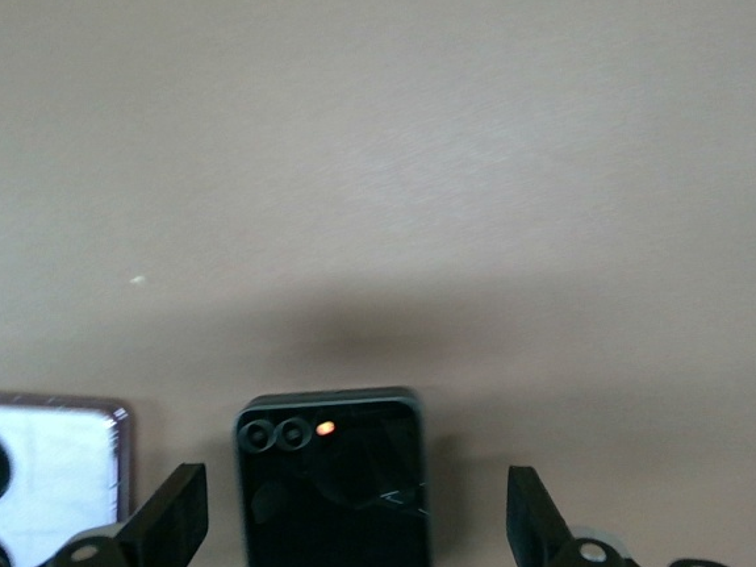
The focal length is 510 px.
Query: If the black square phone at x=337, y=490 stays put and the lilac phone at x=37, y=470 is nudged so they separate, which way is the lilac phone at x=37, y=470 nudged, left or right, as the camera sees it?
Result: left
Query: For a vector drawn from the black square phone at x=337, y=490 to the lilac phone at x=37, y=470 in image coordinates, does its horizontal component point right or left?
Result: left
